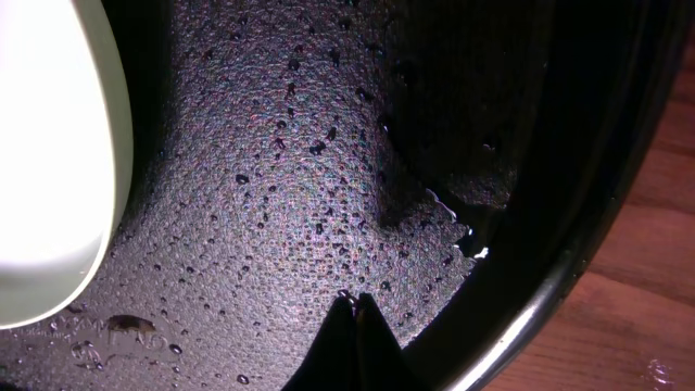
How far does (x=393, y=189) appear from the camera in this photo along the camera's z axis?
103mm

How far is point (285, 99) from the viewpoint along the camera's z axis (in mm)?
98

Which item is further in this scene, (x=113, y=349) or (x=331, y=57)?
(x=113, y=349)

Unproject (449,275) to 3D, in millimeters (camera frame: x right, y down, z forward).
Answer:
(33, 26, 111)

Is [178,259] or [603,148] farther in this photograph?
[178,259]

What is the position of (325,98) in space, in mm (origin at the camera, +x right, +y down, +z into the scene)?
(-5, -26, 96)

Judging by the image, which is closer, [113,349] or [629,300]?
[629,300]

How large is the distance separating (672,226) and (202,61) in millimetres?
140

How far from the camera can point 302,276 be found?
117 mm

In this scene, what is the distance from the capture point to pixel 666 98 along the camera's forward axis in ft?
0.281

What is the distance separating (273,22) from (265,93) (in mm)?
18

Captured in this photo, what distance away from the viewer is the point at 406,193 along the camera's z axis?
0.103 metres

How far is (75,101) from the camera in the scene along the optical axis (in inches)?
4.02

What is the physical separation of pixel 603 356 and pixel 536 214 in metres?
0.067

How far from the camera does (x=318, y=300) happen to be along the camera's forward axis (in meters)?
0.119

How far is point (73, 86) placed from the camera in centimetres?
10.0

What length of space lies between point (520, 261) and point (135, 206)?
4.88 inches

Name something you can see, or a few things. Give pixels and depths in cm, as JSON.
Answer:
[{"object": "tray floor", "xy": [293, 186], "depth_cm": 10.6}]
